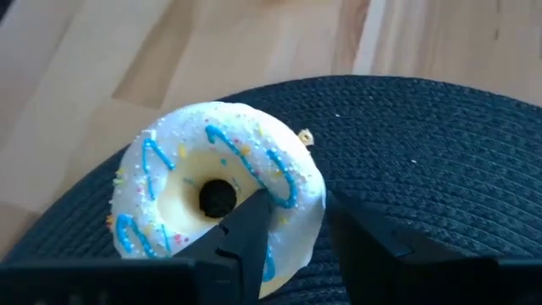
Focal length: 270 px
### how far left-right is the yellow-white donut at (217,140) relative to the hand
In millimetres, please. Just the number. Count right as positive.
-31

